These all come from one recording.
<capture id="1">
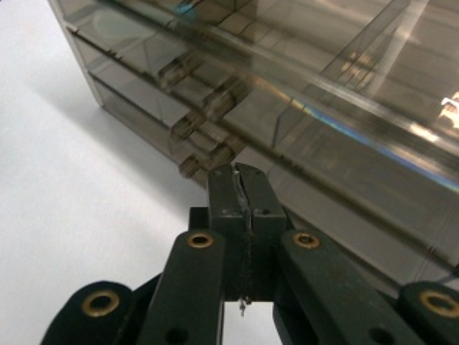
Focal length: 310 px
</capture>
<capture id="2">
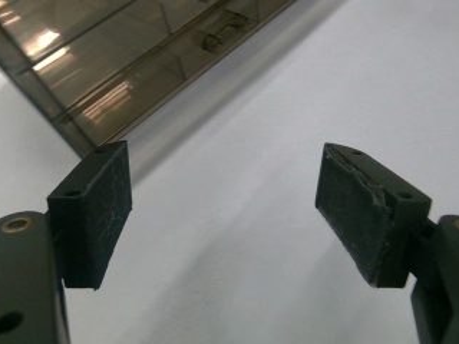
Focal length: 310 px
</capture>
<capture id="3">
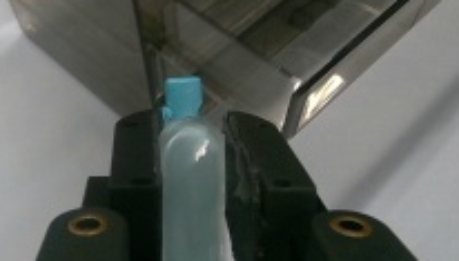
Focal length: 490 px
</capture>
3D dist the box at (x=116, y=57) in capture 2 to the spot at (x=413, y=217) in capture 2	0.147m.
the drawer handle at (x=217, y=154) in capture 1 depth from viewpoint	0.145m.
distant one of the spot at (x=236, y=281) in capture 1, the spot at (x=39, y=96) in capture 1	The spot at (x=39, y=96) in capture 1.
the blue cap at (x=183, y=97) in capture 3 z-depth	0.095m.
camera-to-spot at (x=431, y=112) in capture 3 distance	0.271m.
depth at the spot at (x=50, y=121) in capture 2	0.148m.
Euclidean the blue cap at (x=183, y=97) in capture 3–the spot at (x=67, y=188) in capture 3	0.164m.
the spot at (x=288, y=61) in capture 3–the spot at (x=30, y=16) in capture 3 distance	0.151m.
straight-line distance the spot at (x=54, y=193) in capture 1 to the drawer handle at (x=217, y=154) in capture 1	0.123m.
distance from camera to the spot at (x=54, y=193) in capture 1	0.197m.
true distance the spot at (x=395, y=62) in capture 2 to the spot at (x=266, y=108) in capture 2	0.083m.
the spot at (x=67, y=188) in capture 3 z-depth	0.237m.
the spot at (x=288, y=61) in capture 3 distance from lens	0.289m.
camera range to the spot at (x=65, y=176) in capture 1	0.204m.
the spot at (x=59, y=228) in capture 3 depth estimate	0.070m.
